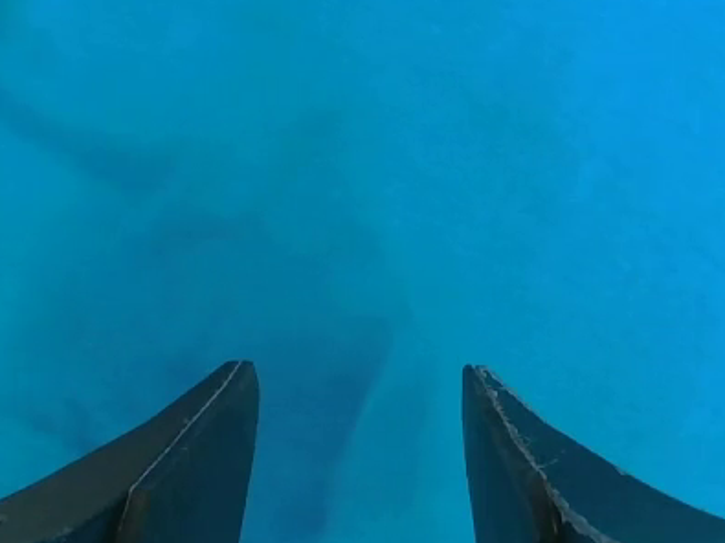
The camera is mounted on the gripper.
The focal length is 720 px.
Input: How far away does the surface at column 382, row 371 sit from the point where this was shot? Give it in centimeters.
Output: 18
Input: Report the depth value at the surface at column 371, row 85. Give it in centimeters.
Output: 17
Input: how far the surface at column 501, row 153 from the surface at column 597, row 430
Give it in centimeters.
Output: 8
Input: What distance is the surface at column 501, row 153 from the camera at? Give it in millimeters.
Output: 180
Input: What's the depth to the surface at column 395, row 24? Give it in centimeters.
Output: 17
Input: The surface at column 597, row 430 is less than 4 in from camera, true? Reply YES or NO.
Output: NO
